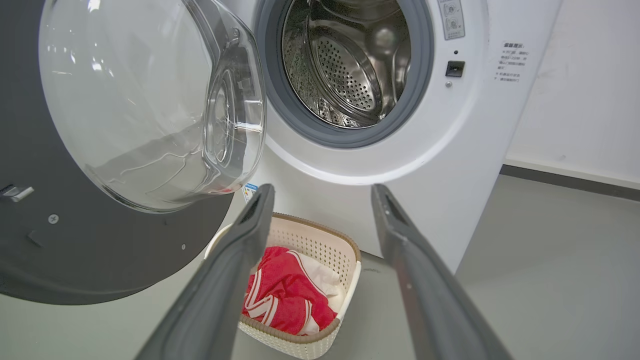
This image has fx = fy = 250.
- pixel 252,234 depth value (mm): 86
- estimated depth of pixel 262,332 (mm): 399
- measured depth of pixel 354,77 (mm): 801
